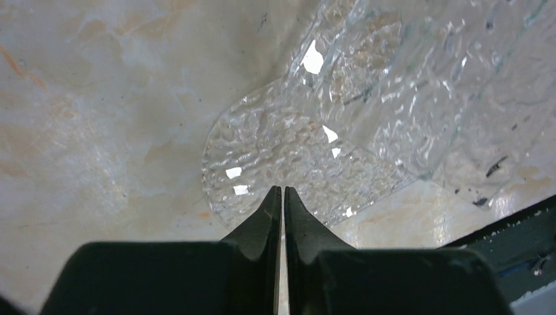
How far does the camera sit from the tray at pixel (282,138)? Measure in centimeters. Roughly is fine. 19
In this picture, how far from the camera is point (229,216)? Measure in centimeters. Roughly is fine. 20
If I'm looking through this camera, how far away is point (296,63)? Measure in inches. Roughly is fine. 7
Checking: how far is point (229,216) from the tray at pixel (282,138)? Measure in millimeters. 65
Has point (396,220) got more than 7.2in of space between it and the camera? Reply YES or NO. YES.
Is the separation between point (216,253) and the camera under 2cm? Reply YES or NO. NO.
